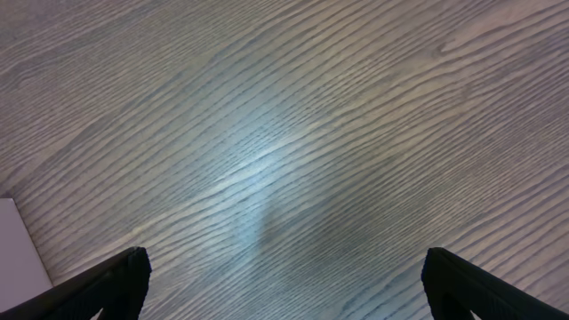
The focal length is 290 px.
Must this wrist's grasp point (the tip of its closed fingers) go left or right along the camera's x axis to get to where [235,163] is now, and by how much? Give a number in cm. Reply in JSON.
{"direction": "left", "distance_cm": 4.7}

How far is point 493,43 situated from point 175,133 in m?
0.343

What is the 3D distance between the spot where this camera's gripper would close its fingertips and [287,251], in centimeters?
19.4

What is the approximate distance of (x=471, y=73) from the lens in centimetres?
29.4

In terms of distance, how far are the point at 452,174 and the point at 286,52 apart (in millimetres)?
209

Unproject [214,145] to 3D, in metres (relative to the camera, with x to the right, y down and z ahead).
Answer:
(-0.068, -0.014, 0.294)

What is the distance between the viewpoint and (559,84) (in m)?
0.291

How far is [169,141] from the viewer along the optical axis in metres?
0.295

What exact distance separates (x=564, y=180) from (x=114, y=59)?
47.5 cm

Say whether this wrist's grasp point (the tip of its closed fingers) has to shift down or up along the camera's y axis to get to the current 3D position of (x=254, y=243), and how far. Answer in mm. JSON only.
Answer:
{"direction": "down", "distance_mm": 48}

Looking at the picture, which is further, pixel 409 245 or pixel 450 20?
pixel 450 20

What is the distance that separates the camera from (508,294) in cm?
6.3

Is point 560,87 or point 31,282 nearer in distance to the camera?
point 31,282

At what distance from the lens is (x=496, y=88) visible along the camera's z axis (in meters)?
0.292

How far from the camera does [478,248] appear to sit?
27.6 centimetres

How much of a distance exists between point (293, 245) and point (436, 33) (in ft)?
0.866

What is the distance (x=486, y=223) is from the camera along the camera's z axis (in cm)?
27.8

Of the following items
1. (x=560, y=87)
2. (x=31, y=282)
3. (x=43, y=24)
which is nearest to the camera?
(x=31, y=282)

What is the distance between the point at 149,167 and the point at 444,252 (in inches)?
10.93

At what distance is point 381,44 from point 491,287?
0.283m

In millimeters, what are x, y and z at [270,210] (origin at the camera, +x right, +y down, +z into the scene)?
(-11, 51, 285)

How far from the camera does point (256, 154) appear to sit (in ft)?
0.956

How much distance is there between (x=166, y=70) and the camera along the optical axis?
304 millimetres

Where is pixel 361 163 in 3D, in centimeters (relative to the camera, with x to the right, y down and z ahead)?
(7.9, 0.4, 28.8)

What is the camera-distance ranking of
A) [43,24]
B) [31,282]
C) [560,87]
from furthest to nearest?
[43,24]
[560,87]
[31,282]

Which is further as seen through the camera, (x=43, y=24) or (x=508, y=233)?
(x=43, y=24)

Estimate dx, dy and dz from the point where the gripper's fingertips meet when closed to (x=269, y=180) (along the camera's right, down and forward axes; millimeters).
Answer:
(-12, -14, 194)
